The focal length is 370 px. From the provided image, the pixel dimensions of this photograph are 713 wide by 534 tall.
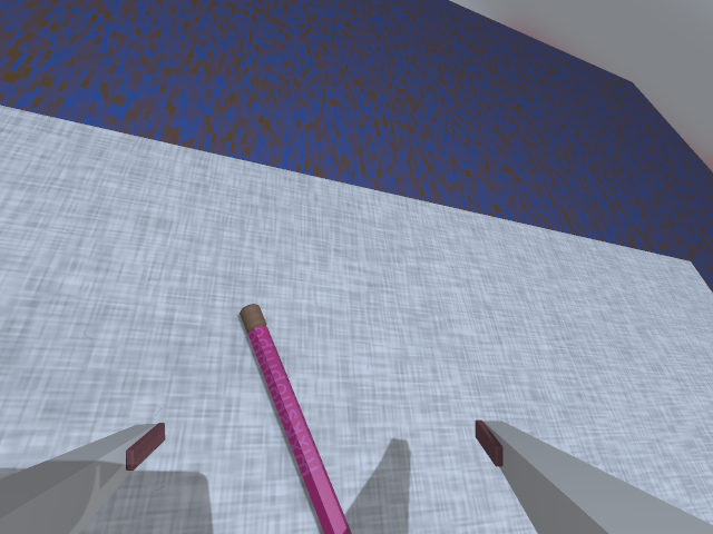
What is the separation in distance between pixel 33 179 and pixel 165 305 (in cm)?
8.1

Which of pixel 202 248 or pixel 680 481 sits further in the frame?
pixel 680 481

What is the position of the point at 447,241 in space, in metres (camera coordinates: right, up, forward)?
(0.057, 0.016, 0.235)

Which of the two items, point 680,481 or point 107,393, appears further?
point 680,481

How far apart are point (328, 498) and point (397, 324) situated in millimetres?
83

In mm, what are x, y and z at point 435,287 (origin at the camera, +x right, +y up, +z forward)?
(44, -12, 209)

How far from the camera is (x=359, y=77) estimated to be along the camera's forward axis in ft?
7.385

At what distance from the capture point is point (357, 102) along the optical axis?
2.080 meters

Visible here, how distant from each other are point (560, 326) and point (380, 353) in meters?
0.127

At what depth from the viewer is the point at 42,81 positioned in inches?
53.96

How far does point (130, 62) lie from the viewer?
5.238ft

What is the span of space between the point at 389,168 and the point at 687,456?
1.745m

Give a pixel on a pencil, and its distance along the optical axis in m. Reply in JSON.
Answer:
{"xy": [294, 424], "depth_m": 0.135}

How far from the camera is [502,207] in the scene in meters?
2.026

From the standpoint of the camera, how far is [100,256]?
15.1cm

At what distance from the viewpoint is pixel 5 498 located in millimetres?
68

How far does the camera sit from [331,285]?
0.605ft

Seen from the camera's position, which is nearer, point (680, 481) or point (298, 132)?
point (680, 481)
